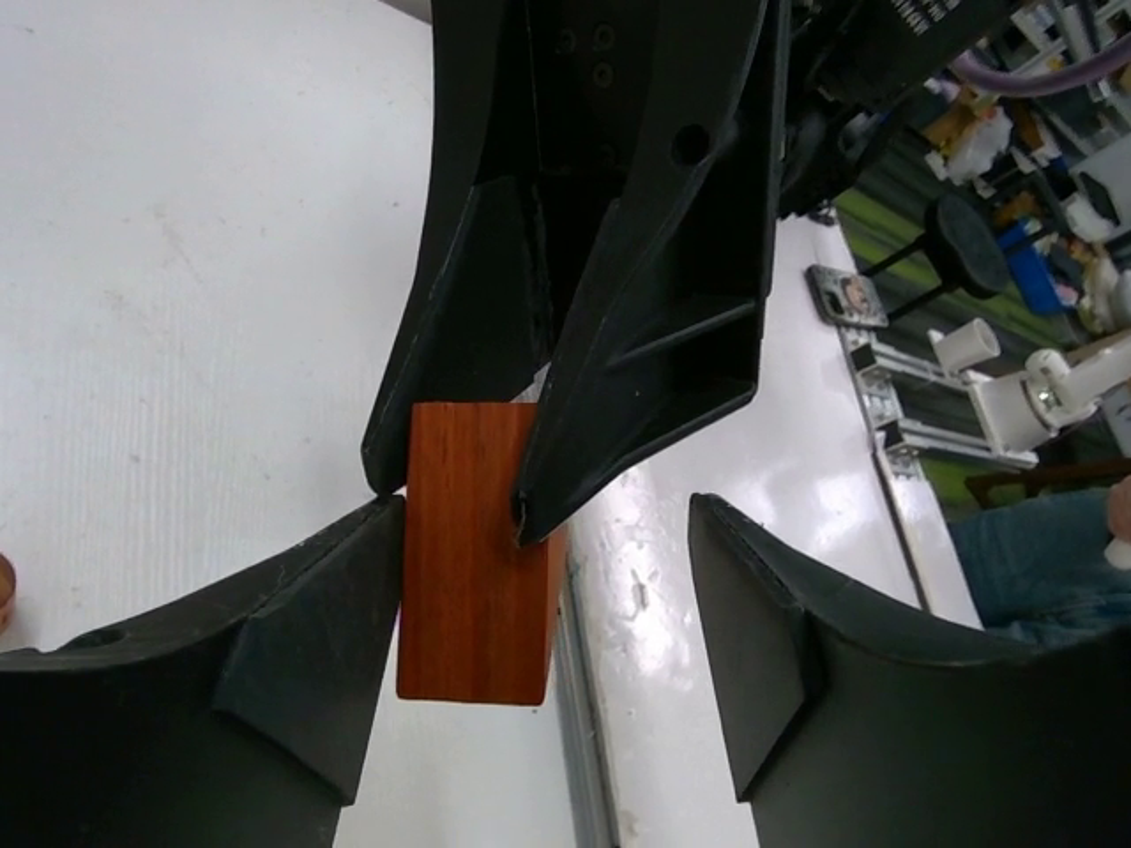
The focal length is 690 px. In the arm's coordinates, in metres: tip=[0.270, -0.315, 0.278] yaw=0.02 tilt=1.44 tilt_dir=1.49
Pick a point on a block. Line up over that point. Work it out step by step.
Block: at (474, 553)
Spot straight below the gripper: (543, 509)
Gap right in the image: about -0.016 m
Gap up in the image: about -0.014 m
Image right, in the arm's axes = (cos(yaw), sin(yaw)) = (cos(0.02), sin(0.02)) = (1.000, 0.020)
Image up, in the arm's axes = (-sin(yaw), cos(yaw)) = (-0.020, 1.000)
Move = gap right * image right + gap up * image up = -0.016 * (1.000, 0.020) + (-0.014) * (-0.020, 1.000) = (-0.016, -0.014) m
Target = tip + move = (0.270, -0.315) + (-0.016, -0.014) = (0.254, -0.329) m
Distance to move = sqrt((-0.016)^2 + (-0.014)^2) = 0.021 m
Already lined up (within 0.02 m)? 0.021 >= 0.02, so no
